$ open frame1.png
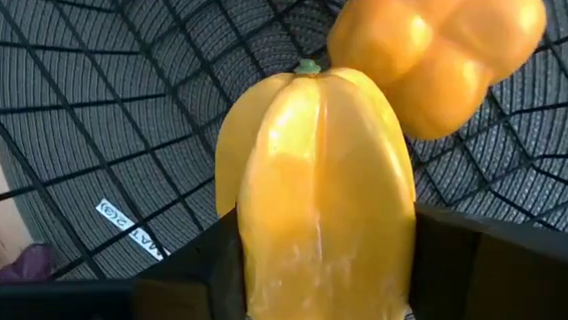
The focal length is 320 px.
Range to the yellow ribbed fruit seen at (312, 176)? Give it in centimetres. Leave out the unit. 8
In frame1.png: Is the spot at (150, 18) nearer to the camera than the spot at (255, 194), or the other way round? spot at (255, 194)
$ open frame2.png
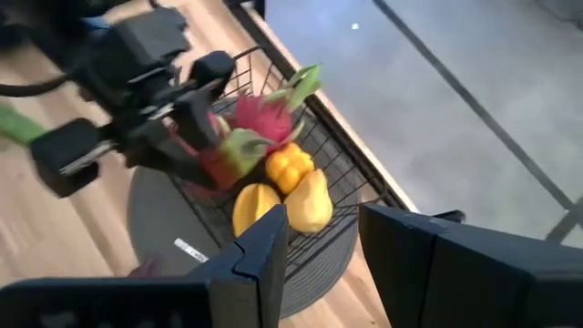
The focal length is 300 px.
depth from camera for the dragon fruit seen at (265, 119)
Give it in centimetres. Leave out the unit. 42
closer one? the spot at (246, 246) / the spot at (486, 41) spot at (246, 246)
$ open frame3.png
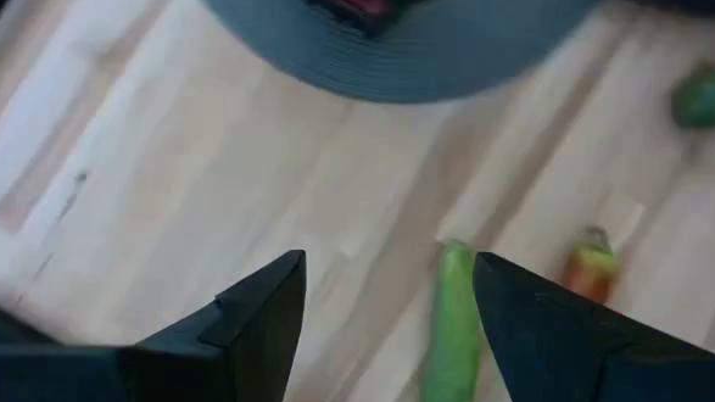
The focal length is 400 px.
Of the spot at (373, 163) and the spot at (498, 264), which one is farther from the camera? spot at (373, 163)
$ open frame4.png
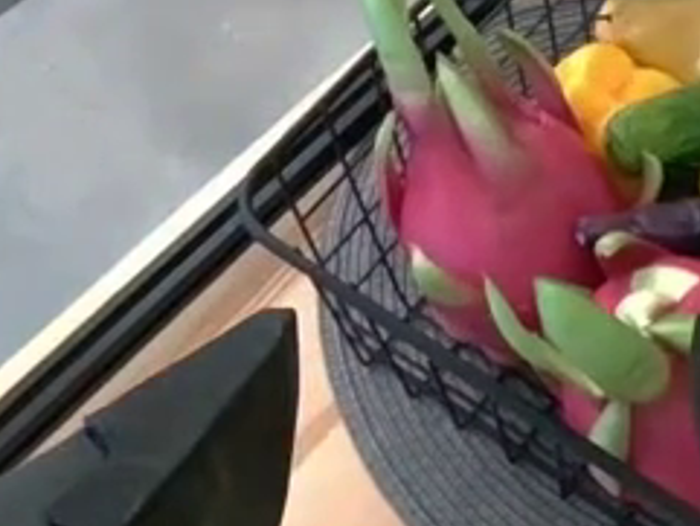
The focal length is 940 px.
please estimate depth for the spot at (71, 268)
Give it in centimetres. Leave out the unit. 149
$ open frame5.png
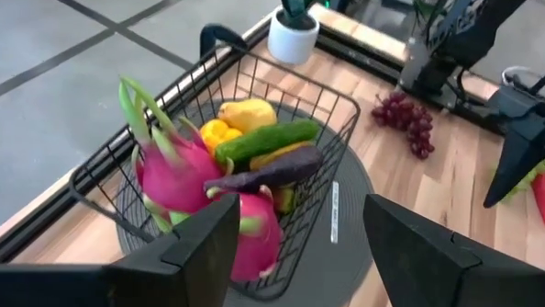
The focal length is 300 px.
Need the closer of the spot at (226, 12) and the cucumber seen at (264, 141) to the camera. cucumber seen at (264, 141)
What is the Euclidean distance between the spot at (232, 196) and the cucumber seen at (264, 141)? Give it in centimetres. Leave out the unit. 28
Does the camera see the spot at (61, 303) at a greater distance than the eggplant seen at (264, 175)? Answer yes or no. No
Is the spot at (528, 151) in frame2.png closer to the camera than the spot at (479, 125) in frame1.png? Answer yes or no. No
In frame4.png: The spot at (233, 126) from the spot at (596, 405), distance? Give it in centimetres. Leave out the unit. 135
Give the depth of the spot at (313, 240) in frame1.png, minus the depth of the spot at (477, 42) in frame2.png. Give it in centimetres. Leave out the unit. -185
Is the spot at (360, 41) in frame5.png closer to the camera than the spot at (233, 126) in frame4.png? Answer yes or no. Yes
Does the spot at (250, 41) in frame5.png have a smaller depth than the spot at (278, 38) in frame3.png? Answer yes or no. No
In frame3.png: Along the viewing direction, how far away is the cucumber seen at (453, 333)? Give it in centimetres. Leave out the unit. 28
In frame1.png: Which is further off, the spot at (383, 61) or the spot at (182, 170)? spot at (182, 170)
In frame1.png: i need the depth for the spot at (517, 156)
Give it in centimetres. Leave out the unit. 18
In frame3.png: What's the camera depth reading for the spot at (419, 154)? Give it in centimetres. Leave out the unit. 30
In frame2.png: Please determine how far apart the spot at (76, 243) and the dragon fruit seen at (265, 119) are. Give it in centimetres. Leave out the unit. 33
